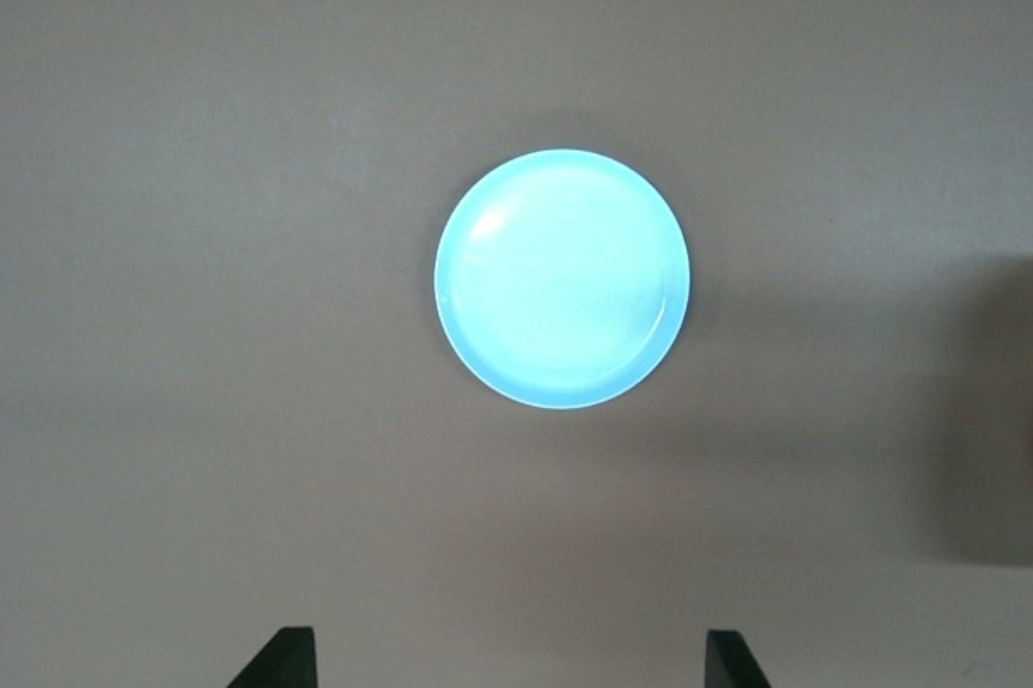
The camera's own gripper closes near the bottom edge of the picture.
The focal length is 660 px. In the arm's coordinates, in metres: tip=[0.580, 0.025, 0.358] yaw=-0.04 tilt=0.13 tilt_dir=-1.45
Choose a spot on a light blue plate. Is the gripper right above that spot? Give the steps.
Light blue plate: at (564, 268)
Where the gripper would land: (528, 401)
Gap right in the image ≈ 0.029 m
Gap up in the image ≈ 0.097 m
Image right, in the arm's axes = (cos(yaw), sin(yaw)) = (cos(-0.04), sin(-0.04)) = (0.999, -0.040)
Image up, in the arm's axes = (-sin(yaw), cos(yaw)) = (0.040, 0.999)
Move = gap right · image right + gap up · image up = 0.029 · (0.999, -0.040) + 0.097 · (0.040, 0.999) = (0.033, 0.096) m
Goal = tip + move = (0.580, 0.025) + (0.033, 0.096) = (0.613, 0.121) m
Length of the move = √(0.033² + 0.096²) = 0.102 m
Lined up (within 0.02 m)? 0.102 ≥ 0.02, so no
